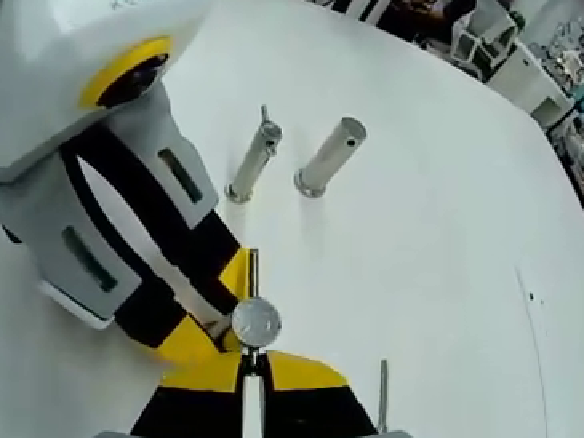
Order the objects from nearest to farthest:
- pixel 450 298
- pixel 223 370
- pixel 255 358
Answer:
1. pixel 223 370
2. pixel 255 358
3. pixel 450 298

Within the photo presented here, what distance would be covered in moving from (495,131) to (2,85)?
665mm

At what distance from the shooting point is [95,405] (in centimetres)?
12.7

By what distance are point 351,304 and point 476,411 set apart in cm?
16.2

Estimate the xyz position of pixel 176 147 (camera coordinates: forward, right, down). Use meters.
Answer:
(0.131, -0.047, -0.029)

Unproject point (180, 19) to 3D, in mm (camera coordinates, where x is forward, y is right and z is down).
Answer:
(64, -24, -45)

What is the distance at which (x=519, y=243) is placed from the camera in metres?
0.375

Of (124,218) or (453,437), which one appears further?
(453,437)

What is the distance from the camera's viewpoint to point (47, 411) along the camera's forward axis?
0.370 ft

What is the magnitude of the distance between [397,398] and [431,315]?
7.5cm

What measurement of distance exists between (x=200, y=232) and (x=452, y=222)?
27.0 centimetres

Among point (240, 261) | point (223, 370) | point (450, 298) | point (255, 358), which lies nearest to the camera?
point (223, 370)

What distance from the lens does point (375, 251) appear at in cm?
25.2

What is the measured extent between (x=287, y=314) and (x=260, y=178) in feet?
0.319

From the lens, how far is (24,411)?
10.6 cm

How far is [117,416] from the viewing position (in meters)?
0.129

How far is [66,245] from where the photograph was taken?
0.093 metres

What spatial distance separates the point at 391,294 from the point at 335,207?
3.09 inches

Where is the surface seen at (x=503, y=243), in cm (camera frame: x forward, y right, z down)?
(35.2, 25.8, 3.2)

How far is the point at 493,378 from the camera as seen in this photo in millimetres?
248

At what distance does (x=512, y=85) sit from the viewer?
2.628 metres

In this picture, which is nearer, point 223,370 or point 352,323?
point 223,370
